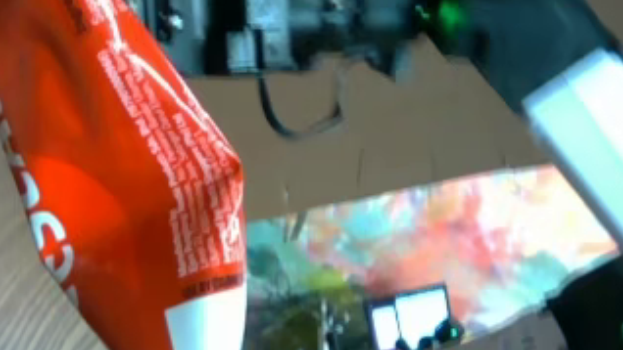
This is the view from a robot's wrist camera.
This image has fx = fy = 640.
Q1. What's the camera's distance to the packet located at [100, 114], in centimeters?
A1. 7.9 cm

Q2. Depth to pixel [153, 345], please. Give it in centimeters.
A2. 7.4 cm

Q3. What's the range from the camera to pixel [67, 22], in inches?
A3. 3.2 in

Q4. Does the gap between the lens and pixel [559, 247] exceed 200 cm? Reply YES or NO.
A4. YES

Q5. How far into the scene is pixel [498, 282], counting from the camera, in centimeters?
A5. 244.7 cm

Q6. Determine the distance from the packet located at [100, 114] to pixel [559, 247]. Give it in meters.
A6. 2.523 m

